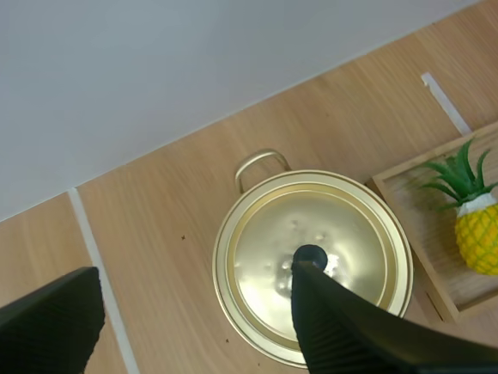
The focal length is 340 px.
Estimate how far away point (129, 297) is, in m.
0.37
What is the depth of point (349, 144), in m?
0.39
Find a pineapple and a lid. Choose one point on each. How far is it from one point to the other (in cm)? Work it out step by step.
Pineapple: pixel (478, 233), depth ≈ 29.5 cm
Lid: pixel (332, 223), depth ≈ 29.6 cm
Offset across the image ≈ 13.1 cm
Depth offset = 29.6 - 29.5 = 0.1 cm
Straight-line distance = sqrt(offset across the image^2 + depth offset^2) = sqrt(13.1^2 + 0.1^2) = 13.1 cm
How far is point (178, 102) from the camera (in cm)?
34.5
